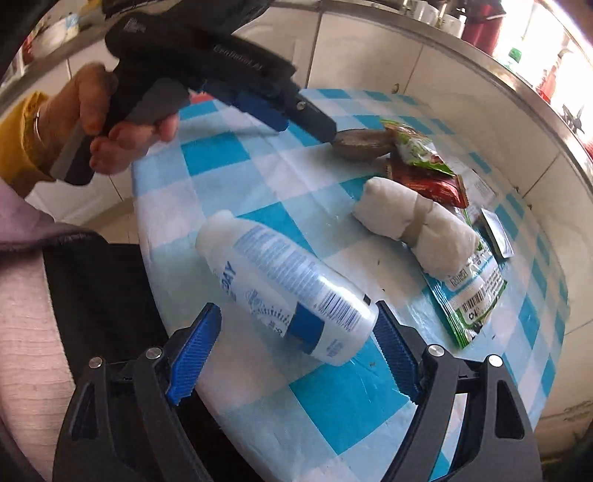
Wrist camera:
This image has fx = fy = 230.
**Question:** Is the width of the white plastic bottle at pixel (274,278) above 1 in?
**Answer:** yes

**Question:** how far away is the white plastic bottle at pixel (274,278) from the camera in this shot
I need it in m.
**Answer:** 0.095 m

